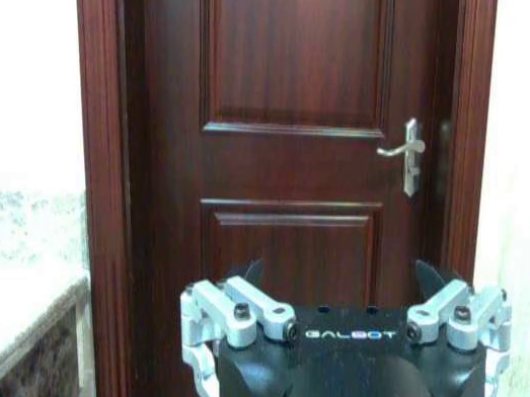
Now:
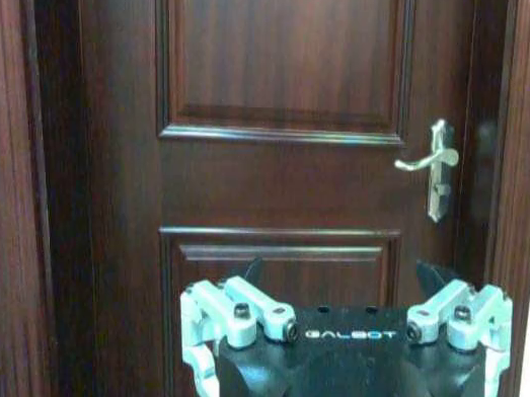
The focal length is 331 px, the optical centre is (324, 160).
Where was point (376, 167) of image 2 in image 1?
[364, 154]
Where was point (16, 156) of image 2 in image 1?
[110, 143]
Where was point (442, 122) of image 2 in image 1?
[413, 119]
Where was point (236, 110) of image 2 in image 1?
[258, 111]
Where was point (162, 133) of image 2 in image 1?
[203, 128]
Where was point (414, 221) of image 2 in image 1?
[393, 196]
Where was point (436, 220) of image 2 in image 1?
[410, 195]
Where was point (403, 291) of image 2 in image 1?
[386, 250]
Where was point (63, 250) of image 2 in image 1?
[135, 213]
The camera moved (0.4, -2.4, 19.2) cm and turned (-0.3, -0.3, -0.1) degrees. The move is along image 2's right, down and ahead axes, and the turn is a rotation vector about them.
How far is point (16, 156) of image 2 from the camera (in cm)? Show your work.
Same point in image 1: (110, 143)
Lens distortion: small
Corrected for the turn = (110, 143) rotated by (0.3, 0.3, 0.1) degrees = (112, 141)
Disparity in x = 112 - 16 = 96 px
Pixels from centre = 112 - 324 = -212 px
Depth = (focal length · move right - pixels from centre · move ahead) / disparity = (331 · 0.4 - (-212) · 19.2) / 96 = (132.4 - (-4070.4)) / 96 = 4202.8 / 96 = 43.8 cm
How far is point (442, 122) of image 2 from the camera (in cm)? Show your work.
Same point in image 1: (413, 119)
Lens distortion: small, but non-square pixels can throw off triangulation
Depth by eye ≈ 60.9 cm
